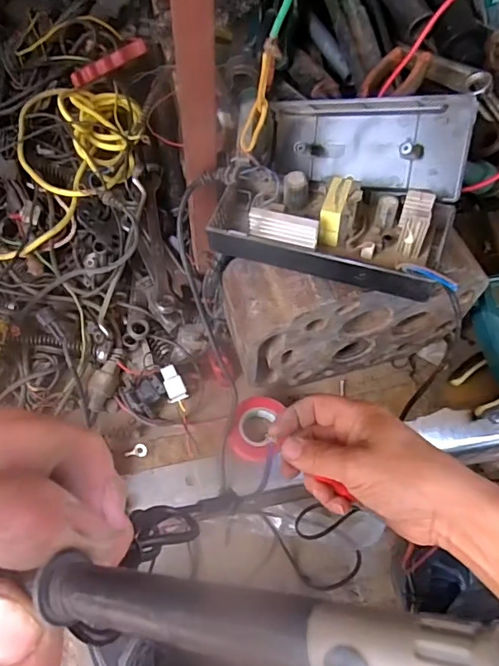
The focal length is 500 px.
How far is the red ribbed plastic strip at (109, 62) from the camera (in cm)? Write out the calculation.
Edge pixels: (72, 83), (145, 43)
Actual span ≈ 9.8 cm
Span in pixels = √((145 - 72)² + (83 - 43)²) = 83 px
Distance = focal length · actual span / span in pixels = 500 · 9.8 / 83 = 59.0 cm
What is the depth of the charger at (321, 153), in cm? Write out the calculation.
Edge pixels: (221, 197), (459, 196)
Actual span ≈ 18.8 cm
Span in pixels = √((459 - 221)² + (197 - 196)²) = 238 px
Distance = focal length · actual span / span in pixels = 500 · 18.8 / 238 = 39.5 cm
